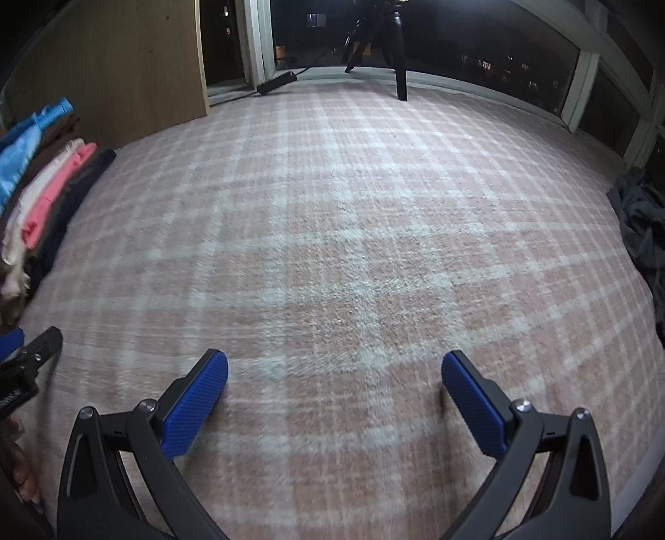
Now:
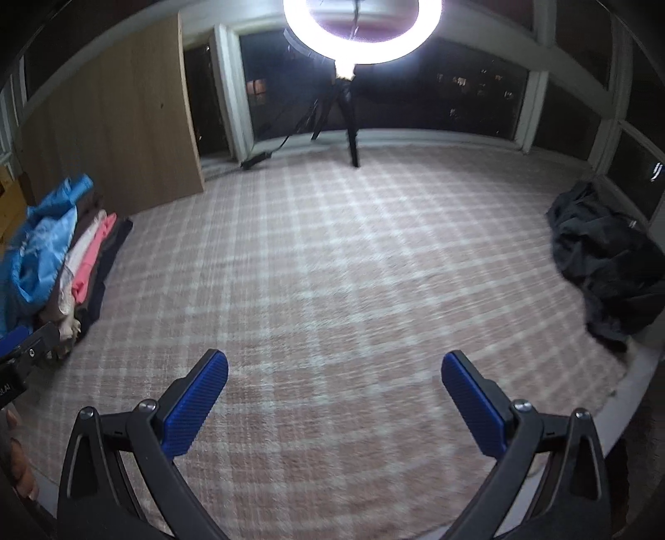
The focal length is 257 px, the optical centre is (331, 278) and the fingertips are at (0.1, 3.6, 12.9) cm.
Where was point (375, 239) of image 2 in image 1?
[445, 172]
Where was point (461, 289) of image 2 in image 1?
[531, 260]
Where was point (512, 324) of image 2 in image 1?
[589, 317]
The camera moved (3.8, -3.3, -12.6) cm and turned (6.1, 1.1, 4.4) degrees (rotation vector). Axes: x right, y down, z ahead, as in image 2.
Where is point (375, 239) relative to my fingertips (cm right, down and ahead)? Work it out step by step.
Same point in image 1: (445, 172)
Lens distortion: too large to triangulate
Estimated depth ≈ 35.6 cm
Right of the camera = (x - centre x) * depth / focal length = (375 - 331) * 35.6 / 257 = 6.1 cm
Down from the camera = (y - centre y) * depth / focal length = (239 - 278) * 35.6 / 257 = -5.4 cm
From the fingertips = (right, down, depth) - fingertips = (6.1, -5.4, 35.6) - (0.1, 3.6, 12.9) = (6.0, -9.0, 22.7) cm
Would closing now pinch that exact spot? no
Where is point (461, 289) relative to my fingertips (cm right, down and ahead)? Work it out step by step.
Same point in image 1: (531, 260)
Lens distortion: too large to triangulate
Estimated depth ≈ 29.6 cm
Right of the camera ≈ 16.6 cm
Down from the camera ≈ 1.4 cm
From the fingertips = (right, down, depth) - fingertips = (16.6, 1.4, 29.6) - (0.1, 3.6, 12.9) = (16.5, -2.2, 16.7) cm
Would closing now pinch that exact spot? no
